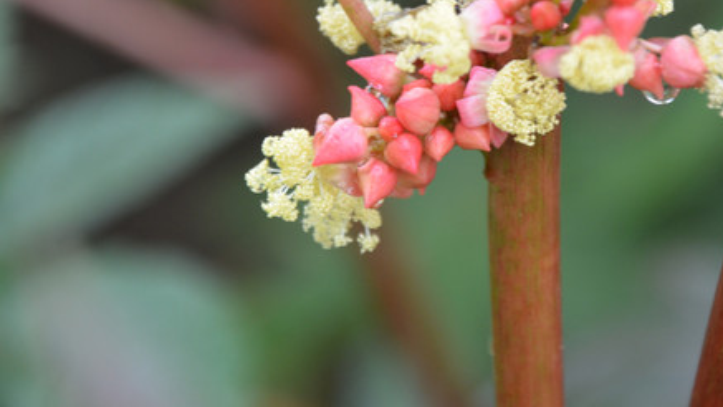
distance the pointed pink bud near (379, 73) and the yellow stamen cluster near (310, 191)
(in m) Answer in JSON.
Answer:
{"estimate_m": 0.024}
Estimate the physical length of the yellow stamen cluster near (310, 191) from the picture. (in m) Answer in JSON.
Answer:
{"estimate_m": 0.026}
